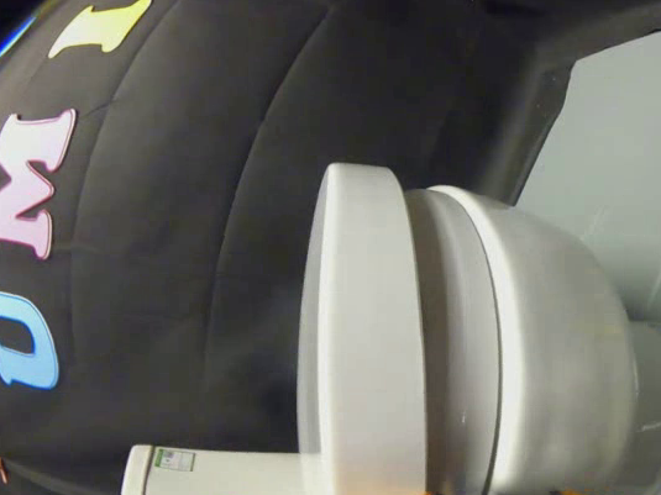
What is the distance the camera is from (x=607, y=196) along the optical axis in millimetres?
451

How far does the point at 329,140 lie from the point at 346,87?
0.121m

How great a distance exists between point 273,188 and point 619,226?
59.3 cm

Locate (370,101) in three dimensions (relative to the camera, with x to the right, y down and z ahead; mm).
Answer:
(50, -319, 737)

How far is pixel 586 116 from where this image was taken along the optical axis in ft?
1.785

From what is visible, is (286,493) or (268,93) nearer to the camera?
(286,493)

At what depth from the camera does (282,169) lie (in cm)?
76.0

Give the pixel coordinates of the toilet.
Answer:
(547,379)

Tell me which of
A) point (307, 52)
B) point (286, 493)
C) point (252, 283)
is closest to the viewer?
point (286, 493)

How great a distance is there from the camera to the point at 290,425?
0.969 m

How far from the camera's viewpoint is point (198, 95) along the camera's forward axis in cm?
69.7

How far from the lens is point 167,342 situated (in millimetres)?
844

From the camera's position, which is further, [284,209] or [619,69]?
[284,209]

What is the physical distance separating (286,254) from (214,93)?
1.312 ft

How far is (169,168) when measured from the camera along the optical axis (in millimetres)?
733

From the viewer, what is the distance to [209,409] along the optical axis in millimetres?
914

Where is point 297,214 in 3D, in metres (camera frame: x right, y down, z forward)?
(-0.068, -0.074, 0.793)

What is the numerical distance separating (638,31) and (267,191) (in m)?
0.773

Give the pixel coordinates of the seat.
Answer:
[467,340]
